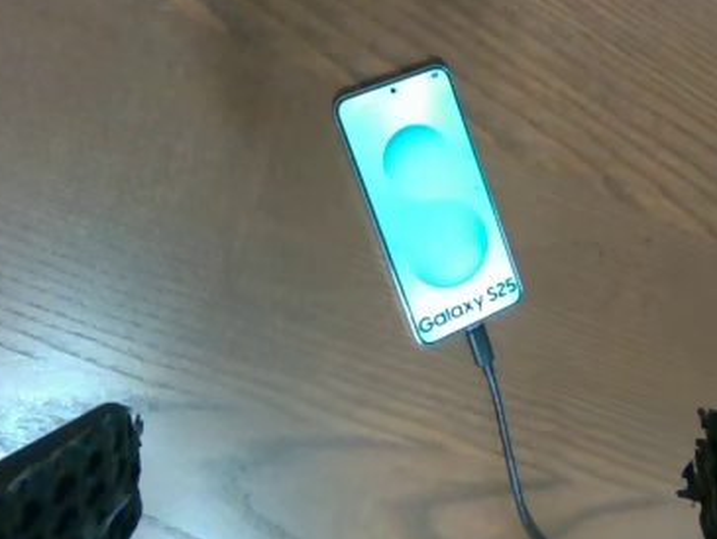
Projected onto the approach axis, the distance from the fingertips to the phone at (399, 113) comes to 27 centimetres.
